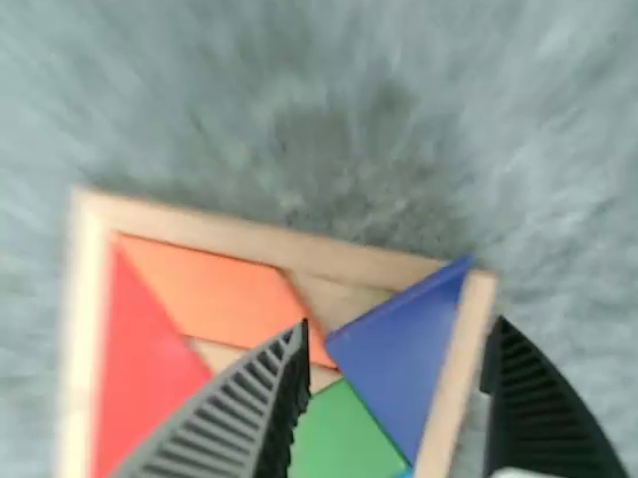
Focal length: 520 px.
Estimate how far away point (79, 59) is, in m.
0.148
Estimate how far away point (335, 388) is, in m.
0.157
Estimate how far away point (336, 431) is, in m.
0.160
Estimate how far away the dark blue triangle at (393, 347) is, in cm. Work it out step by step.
True size ~ 3.2 cm
Endpoints: (336, 331), (443, 362)
Size in pixels = sqrt((443 - 336)**2 + (362 - 331)**2) = 111 px
Depth = focal length * true size / size in pixels = 520 * 3.2 / 111 = 15.0 cm
